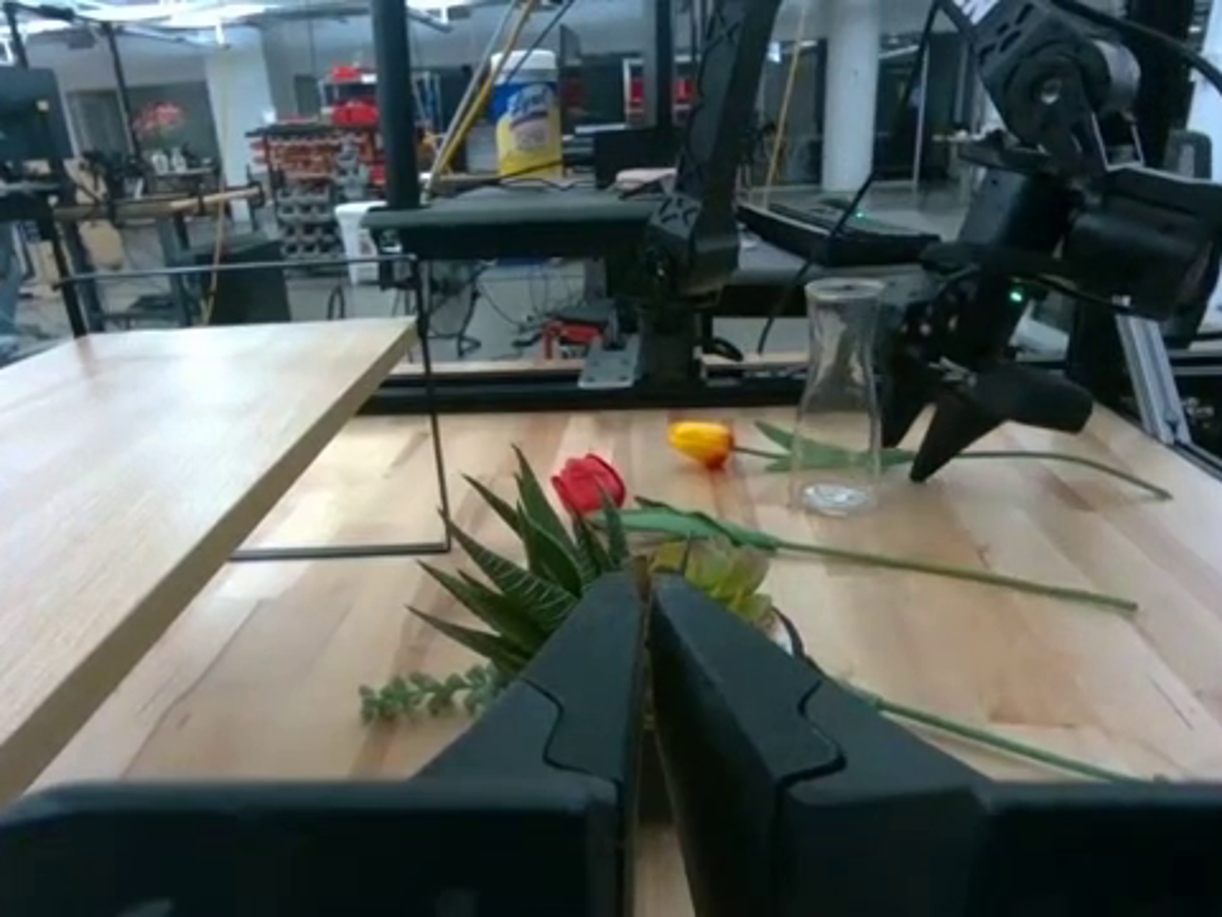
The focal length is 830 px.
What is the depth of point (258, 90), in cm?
382.5
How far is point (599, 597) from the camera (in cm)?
9.7
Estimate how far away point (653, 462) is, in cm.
66.1
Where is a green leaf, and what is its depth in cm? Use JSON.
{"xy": [538, 594], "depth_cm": 30.0}
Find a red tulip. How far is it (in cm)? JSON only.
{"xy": [576, 487], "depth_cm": 55.4}
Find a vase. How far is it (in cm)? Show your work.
Location: (836, 419)
Edges: (801, 396), (878, 398)
Apparent span = sqrt((878 - 801)^2 + (398 - 396)^2) = 77 px
True span ≈ 4.6 cm
Distance from the camera = focal length * true span / apparent span = 830 * 4.6 / 77 = 49.6 cm
